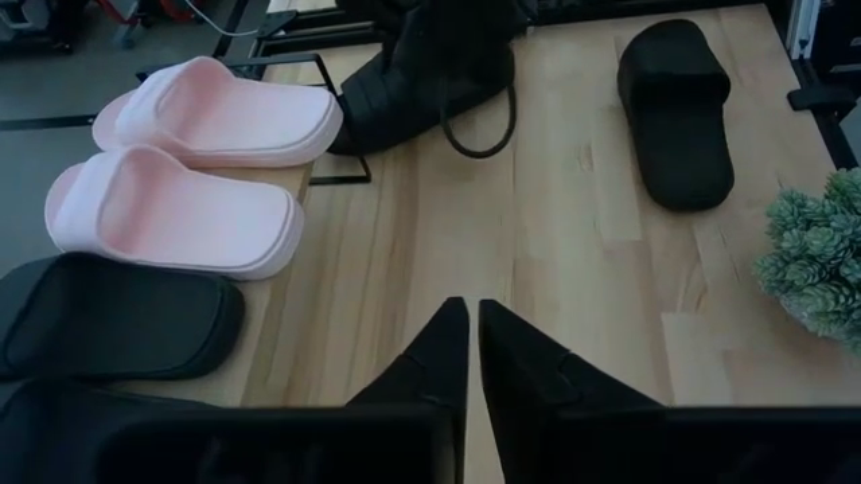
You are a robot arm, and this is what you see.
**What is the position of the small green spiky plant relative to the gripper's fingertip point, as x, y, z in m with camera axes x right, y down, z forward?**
(0.267, 0.001, 0.209)

